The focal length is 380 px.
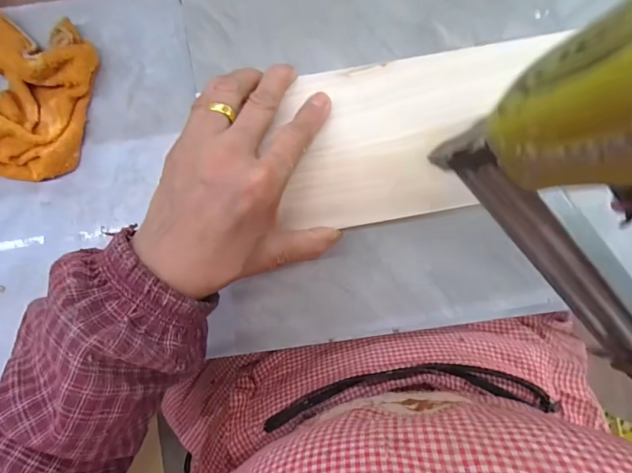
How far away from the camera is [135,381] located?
177 millimetres

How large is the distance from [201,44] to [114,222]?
0.160 m

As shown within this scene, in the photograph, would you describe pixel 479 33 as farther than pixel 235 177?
Yes

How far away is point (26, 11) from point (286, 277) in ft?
0.989

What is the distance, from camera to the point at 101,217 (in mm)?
300

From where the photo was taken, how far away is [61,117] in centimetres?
28.0

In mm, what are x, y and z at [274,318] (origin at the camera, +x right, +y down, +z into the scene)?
(-35, 68, 312)

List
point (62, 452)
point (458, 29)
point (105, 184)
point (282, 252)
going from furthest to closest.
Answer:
1. point (458, 29)
2. point (105, 184)
3. point (282, 252)
4. point (62, 452)

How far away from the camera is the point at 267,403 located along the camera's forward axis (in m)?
0.313

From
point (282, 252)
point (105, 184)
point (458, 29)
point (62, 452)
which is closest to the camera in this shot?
point (62, 452)

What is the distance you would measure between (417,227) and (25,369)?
0.284 metres

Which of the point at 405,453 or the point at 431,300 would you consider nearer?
the point at 405,453

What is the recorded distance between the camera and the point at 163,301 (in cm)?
18.2

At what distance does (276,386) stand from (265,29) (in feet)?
0.964

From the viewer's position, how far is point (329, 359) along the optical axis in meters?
0.331

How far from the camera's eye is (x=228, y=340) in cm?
31.0

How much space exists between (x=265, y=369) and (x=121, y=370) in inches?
7.44

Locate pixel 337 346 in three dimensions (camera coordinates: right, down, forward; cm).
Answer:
(1.7, 9.9, 34.3)

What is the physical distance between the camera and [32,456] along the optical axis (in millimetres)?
164

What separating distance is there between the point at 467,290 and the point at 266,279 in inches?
6.56

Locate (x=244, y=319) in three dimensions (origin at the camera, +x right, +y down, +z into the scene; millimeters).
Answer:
(-59, 69, 307)

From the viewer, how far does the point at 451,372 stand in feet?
1.031

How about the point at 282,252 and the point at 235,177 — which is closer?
the point at 235,177
